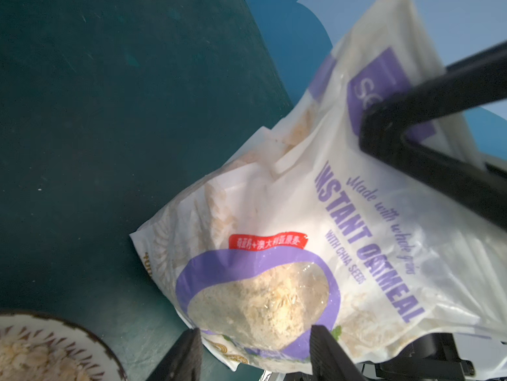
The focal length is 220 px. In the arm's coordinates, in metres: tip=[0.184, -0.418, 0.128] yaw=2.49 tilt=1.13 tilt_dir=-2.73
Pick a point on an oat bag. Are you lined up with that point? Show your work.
Oat bag: pixel (307, 236)
Where the gripper would land if lowered vertically: (149, 324)
Error right in the image ≈ 0.013 m
Error up in the image ≈ 0.036 m
Image right, in the arm's axes = (cos(yaw), sin(yaw)) = (cos(2.49), sin(2.49)) = (-0.795, 0.606)
Image up, in the arm's axes = (-sin(yaw), cos(yaw)) = (-0.606, -0.795)
Move = error right · image right + error up · image up = 0.013 · (-0.795, 0.606) + 0.036 · (-0.606, -0.795) = (-0.032, -0.021) m
Target = tip + move = (0.184, -0.418) + (-0.032, -0.021) = (0.152, -0.439) m
Length of the move = √((-0.032)² + (-0.021)²) = 0.038 m
Lined up (within 0.02 m)? 0.038 ≥ 0.02, so no
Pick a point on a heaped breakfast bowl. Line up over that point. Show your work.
Heaped breakfast bowl: pixel (4, 347)
Where the gripper would land if lowered vertically: (149, 324)
Error right in the image ≈ -0.075 m
Error up in the image ≈ -0.006 m
Image right, in the arm's axes = (cos(yaw), sin(yaw)) = (cos(2.49), sin(2.49)) = (-0.795, 0.606)
Image up, in the arm's axes = (-sin(yaw), cos(yaw)) = (-0.606, -0.795)
Move = error right · image right + error up · image up = -0.075 · (-0.795, 0.606) + (-0.006) · (-0.606, -0.795) = (0.063, -0.041) m
Target = tip + move = (0.184, -0.418) + (0.063, -0.041) = (0.247, -0.459) m
Length of the move = √(0.063² + (-0.041)²) = 0.075 m
Lined up before the move (within 0.02 m)? 0.075 ≥ 0.02, so no
